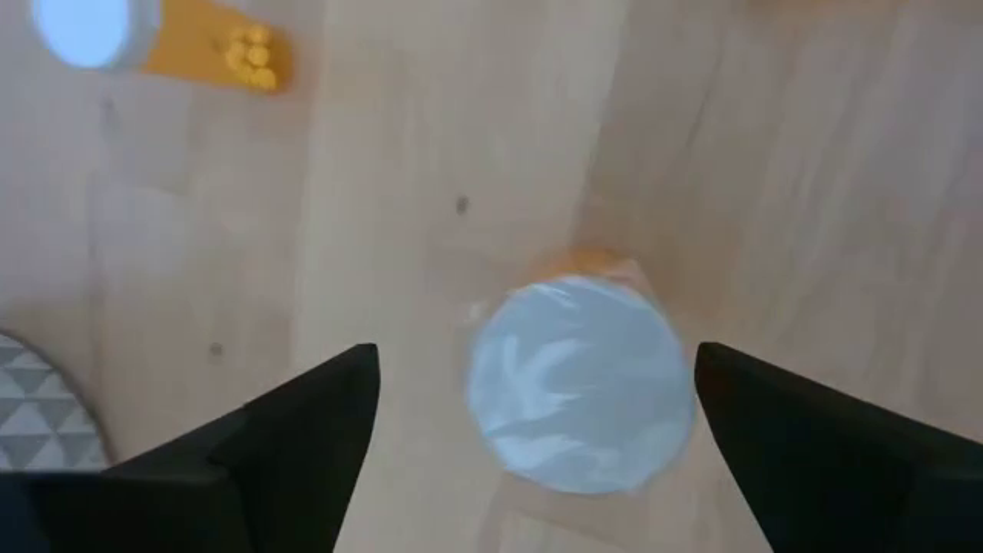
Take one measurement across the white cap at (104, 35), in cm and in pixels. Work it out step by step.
Actual span ≈ 2.4 cm
Endpoints: (40, 35), (155, 35)
Span in pixels = 155 − 40 = 115 px
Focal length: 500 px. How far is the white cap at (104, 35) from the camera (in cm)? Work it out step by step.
Depth = focal length × actual span / span in pixels = 500 × 2.4 / 115 = 10.4 cm
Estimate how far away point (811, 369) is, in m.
0.15
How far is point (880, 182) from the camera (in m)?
0.14
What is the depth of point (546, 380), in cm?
9.6
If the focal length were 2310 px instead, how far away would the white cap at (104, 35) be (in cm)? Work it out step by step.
Depth = focal length × actual span / span in pixels = 2310 × 2.4 / 115 = 48.2 cm
